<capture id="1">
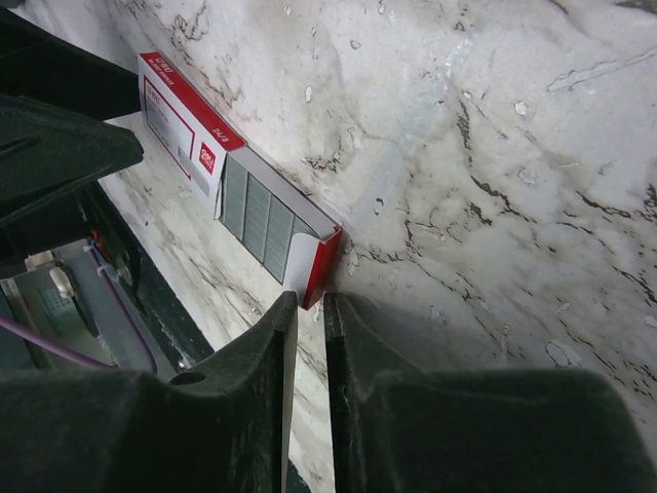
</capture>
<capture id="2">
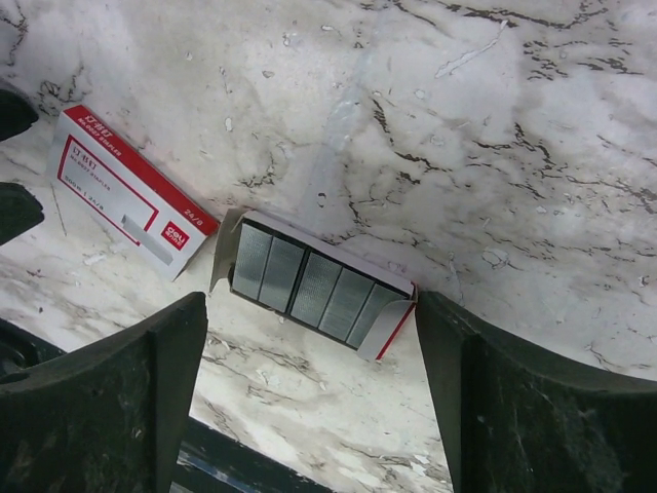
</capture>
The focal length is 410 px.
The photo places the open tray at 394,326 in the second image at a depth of 15.3 centimeters.
